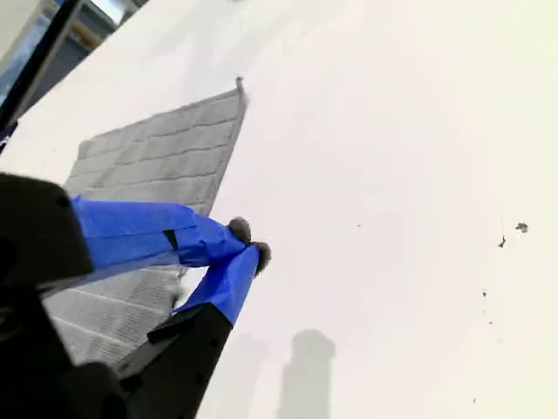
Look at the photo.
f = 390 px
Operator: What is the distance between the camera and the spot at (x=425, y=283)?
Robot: 0.139 m.
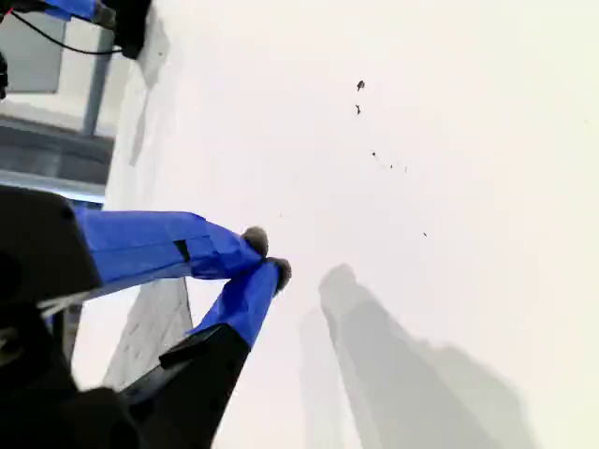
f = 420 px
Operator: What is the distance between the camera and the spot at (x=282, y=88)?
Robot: 0.204 m.
